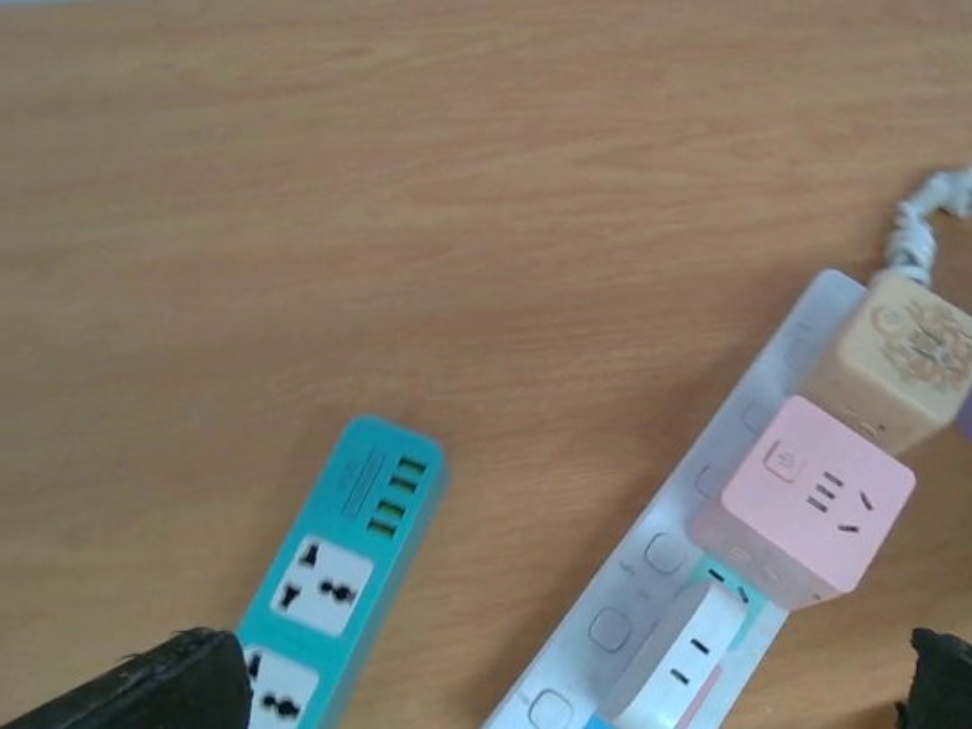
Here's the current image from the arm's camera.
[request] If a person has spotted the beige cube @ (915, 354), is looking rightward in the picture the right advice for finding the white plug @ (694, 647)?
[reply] No
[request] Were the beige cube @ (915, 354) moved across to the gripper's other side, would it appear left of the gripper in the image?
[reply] Yes
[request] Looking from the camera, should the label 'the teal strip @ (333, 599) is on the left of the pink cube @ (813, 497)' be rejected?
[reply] No
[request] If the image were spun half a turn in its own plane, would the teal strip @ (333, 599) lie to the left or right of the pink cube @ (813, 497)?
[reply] Right
